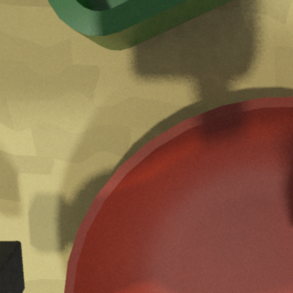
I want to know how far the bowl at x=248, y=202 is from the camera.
142 mm

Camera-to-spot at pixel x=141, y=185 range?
127 mm

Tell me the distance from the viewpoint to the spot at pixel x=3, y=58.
136 mm

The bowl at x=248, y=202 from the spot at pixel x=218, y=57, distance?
56 mm

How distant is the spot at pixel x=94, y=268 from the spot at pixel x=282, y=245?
73 mm

